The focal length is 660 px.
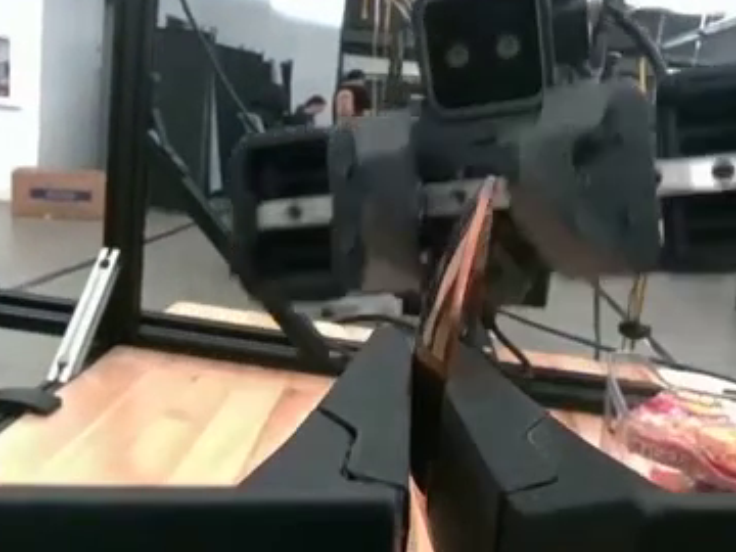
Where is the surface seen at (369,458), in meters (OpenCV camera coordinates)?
(0.000, 0.018, 0.065)

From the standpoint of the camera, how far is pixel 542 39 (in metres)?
0.224

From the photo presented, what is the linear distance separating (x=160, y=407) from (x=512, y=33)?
1.409ft

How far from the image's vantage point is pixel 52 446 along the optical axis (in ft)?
1.533

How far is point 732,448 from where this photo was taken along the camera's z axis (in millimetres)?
412

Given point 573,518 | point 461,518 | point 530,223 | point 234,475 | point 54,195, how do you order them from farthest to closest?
point 54,195
point 234,475
point 530,223
point 461,518
point 573,518

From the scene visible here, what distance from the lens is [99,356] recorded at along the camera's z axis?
0.625m

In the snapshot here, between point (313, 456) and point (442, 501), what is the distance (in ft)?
0.082

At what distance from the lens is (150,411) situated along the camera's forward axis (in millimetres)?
537

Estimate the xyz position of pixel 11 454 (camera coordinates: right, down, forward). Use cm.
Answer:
(-24.5, 12.2, 45.3)

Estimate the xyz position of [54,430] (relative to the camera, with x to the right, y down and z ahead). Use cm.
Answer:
(-23.2, 11.4, 48.8)

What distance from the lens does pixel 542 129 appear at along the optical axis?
0.674ft

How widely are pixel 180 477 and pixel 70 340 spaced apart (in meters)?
0.206

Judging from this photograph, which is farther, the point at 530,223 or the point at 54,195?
the point at 54,195

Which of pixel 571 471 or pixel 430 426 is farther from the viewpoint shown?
pixel 430 426

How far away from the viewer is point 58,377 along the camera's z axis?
564 mm

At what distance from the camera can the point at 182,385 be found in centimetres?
58.9

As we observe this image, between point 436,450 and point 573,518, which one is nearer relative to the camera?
point 573,518

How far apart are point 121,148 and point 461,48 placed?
478mm

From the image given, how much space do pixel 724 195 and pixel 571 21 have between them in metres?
0.082

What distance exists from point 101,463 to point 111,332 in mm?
221

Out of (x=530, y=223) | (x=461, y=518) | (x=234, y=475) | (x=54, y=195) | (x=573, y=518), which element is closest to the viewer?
(x=573, y=518)

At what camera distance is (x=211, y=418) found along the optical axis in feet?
1.767
